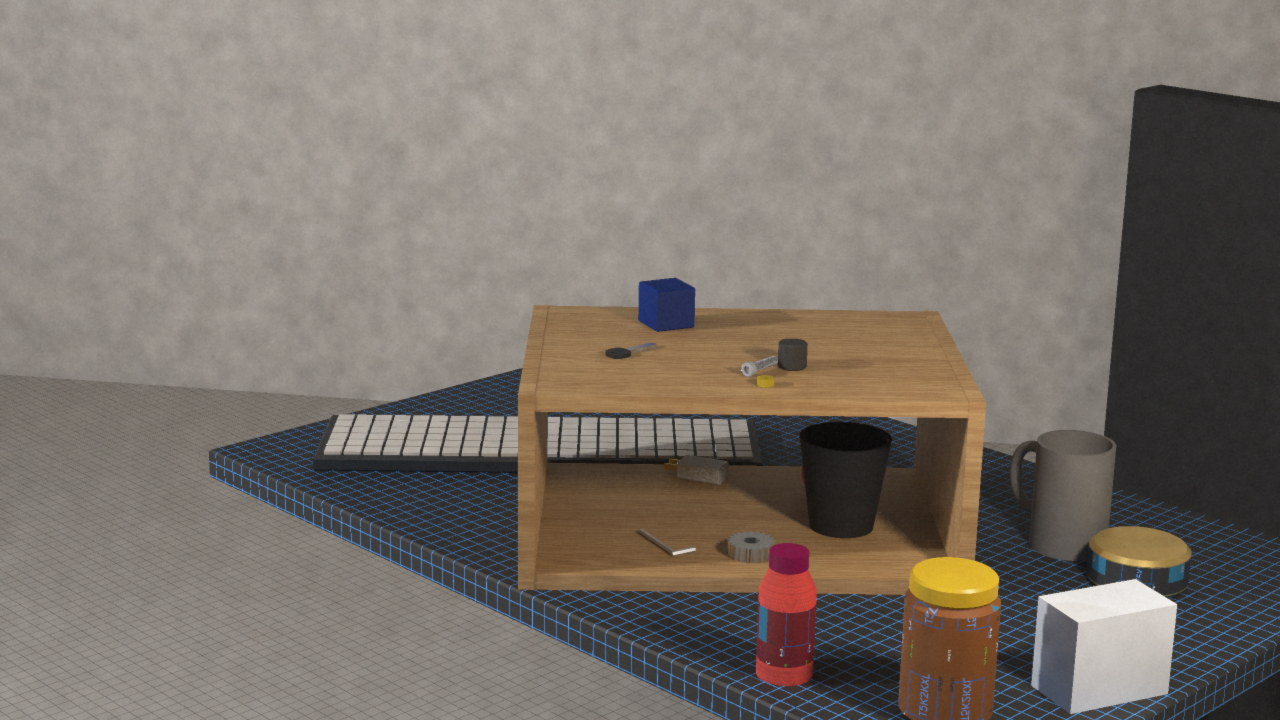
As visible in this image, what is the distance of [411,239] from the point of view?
15.022ft

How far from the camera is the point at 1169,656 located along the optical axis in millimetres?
1511

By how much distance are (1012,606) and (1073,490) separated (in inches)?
5.37

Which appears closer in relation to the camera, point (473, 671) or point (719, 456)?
point (719, 456)

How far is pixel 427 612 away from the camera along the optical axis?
3579 millimetres

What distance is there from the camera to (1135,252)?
3111 mm

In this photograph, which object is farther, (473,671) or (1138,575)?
(473,671)

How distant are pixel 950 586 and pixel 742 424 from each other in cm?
63.9

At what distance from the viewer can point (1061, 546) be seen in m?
1.764

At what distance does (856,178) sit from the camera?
4373 mm

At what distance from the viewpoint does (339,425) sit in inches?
79.74

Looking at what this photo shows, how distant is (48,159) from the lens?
4666mm

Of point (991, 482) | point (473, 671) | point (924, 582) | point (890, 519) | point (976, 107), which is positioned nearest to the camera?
point (924, 582)

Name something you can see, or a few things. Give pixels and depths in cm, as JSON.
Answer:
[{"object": "plug", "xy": [699, 469], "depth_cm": 189.3}, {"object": "jar", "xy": [949, 640], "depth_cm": 143.0}]

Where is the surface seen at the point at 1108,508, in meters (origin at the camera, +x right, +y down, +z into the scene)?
(0.410, 0.130, 1.768)

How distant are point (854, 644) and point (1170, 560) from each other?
0.291 metres

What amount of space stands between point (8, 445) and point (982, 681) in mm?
3340

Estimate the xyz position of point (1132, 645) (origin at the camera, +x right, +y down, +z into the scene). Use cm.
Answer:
(36.4, 21.1, 149.3)
